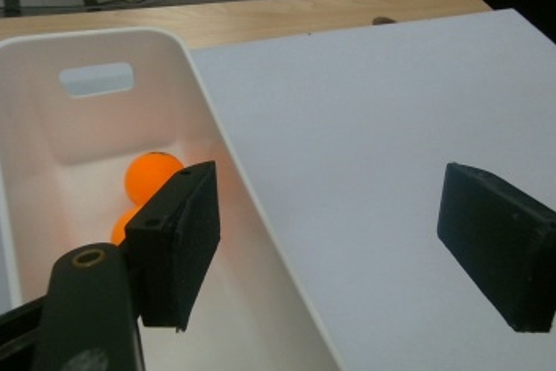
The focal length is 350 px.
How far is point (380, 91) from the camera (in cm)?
37.2
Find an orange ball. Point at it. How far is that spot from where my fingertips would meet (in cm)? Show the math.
Where the fingertips would meet: pixel (325, 186), depth ~ 11.2 cm
Orange ball: pixel (152, 168), depth ~ 20.8 cm
Ahead = object depth - fingertip depth = 20.8 - 11.2 = 9.6 cm
Right of the fingertips ~ -9.6 cm
Down from the fingertips ~ -0.9 cm
Distance = sqrt(ahead**2 + right**2 + down**2) = sqrt(9.6**2 + (-9.6)**2 + (-0.9)**2) = 13.6 cm
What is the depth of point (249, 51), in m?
0.360
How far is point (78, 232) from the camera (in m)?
0.224
